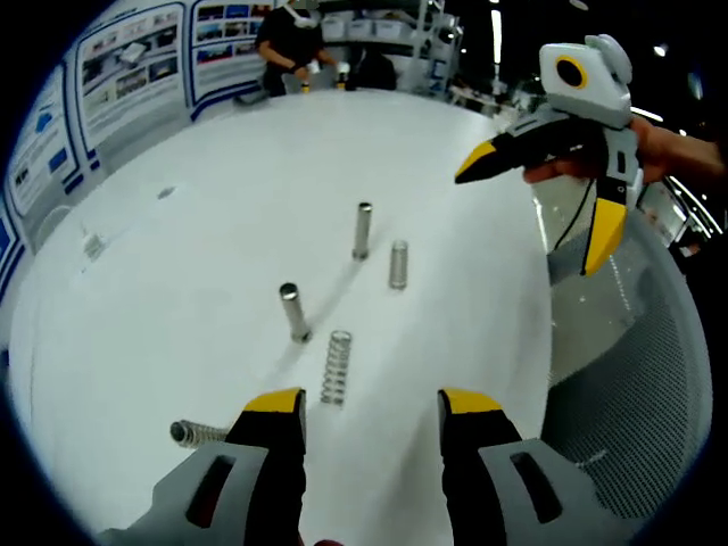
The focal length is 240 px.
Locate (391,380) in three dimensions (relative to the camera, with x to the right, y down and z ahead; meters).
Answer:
(0.017, 0.073, 0.162)

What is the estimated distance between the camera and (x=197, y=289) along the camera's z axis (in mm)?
190

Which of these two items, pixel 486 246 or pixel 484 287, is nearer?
pixel 484 287

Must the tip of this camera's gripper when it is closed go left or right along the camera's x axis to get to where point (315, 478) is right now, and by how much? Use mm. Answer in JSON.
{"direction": "left", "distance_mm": 37}

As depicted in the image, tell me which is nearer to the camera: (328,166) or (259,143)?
(328,166)

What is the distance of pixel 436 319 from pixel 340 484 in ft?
0.492

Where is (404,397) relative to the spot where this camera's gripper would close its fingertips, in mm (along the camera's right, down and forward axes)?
(22, 26, 38)

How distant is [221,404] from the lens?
13.3 centimetres

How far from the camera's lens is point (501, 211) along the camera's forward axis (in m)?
0.333

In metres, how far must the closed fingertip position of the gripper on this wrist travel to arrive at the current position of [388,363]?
0.056

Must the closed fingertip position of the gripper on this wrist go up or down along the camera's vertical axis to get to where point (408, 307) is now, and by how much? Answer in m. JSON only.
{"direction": "up", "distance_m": 0.033}

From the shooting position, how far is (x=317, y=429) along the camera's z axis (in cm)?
13.4

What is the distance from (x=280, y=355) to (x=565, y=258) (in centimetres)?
36.4

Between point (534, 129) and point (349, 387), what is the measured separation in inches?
9.96

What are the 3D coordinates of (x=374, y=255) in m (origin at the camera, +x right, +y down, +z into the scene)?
(0.007, -0.023, 0.240)

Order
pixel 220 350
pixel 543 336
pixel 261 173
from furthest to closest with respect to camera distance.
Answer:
pixel 261 173, pixel 543 336, pixel 220 350

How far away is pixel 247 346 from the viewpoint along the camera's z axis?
165 millimetres

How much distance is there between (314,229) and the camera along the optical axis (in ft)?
0.843

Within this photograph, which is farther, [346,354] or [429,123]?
[429,123]

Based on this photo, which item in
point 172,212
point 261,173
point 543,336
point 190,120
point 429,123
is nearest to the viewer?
point 543,336

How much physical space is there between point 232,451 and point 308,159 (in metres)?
0.419

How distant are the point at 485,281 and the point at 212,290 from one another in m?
0.271

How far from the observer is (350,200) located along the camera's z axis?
299mm

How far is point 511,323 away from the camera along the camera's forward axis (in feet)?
0.658

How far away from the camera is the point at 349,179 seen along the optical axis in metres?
0.337

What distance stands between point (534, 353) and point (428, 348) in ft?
0.363

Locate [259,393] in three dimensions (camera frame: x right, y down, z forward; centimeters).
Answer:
(-7.6, 8.1, 14.5)
